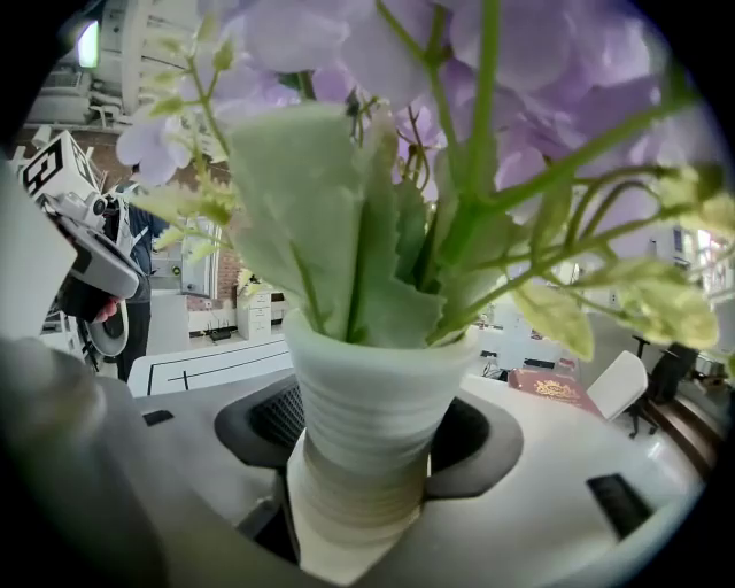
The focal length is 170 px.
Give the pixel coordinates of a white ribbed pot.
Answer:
(373, 425)

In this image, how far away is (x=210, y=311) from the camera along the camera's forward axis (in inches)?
76.81

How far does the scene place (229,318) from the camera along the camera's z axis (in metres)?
2.171

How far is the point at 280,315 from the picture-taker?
291.4 cm

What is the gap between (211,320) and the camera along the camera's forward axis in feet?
6.447

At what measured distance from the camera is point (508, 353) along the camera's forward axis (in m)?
1.743

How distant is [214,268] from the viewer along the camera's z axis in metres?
1.279
